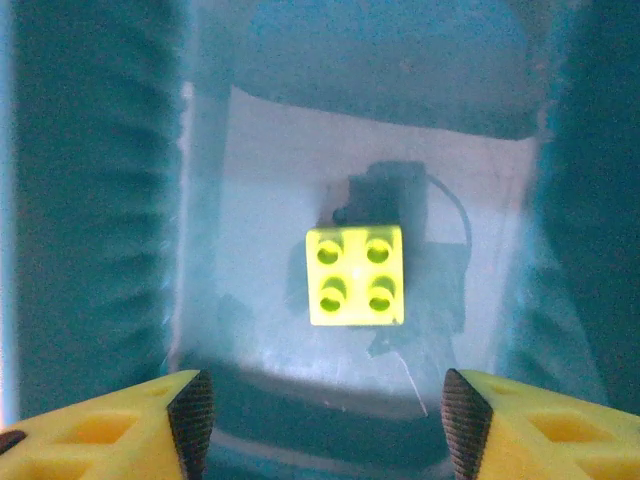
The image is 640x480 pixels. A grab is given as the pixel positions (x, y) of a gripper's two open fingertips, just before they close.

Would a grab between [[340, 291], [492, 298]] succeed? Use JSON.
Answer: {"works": false, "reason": "finger_hits_object"}

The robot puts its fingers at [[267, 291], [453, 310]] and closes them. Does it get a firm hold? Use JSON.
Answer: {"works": true}

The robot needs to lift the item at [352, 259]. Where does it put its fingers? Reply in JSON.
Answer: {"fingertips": [[286, 269], [433, 269]]}

